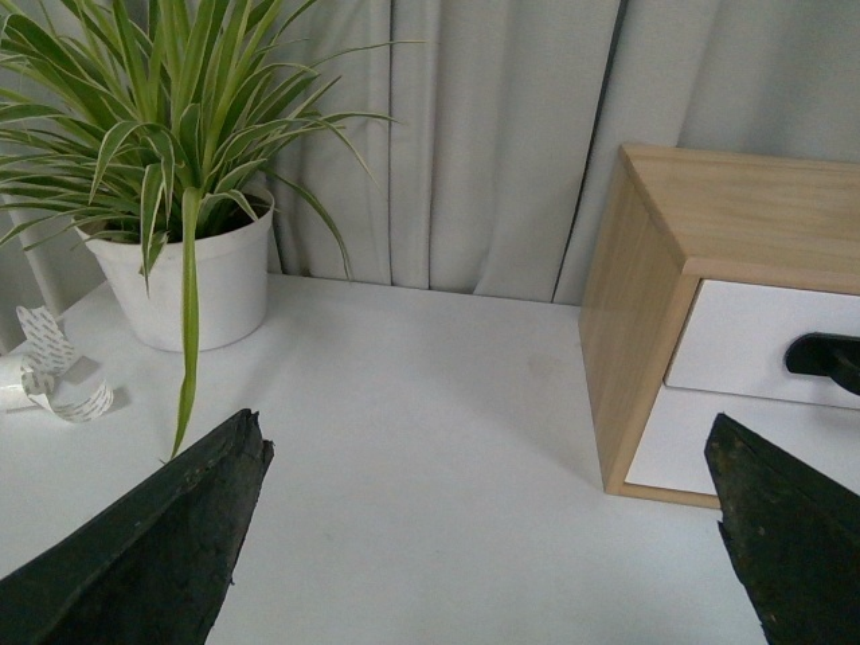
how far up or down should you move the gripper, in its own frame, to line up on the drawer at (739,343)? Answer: 101 mm down
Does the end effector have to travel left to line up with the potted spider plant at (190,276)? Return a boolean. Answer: true
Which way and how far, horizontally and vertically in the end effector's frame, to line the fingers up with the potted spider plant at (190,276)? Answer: 184 mm to the left, then 93 mm down
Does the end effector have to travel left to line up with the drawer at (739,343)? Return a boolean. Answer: false
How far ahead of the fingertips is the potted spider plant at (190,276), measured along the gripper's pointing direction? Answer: 277 mm
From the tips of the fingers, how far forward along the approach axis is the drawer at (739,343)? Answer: 195 mm
